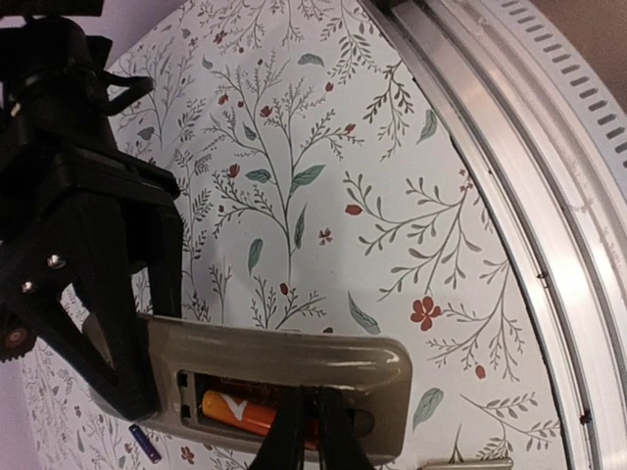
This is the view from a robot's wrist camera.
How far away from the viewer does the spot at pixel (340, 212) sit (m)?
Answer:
0.220 meters
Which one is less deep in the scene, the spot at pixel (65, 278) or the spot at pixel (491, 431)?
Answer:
The spot at pixel (65, 278)
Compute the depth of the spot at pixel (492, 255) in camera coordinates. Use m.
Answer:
0.175 meters
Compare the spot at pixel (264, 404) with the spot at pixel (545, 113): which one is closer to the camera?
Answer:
The spot at pixel (264, 404)
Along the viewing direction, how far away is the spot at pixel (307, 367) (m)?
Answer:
0.096 meters
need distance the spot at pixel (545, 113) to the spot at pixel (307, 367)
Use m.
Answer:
0.209 meters
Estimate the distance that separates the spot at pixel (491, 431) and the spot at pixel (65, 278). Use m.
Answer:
0.225 meters
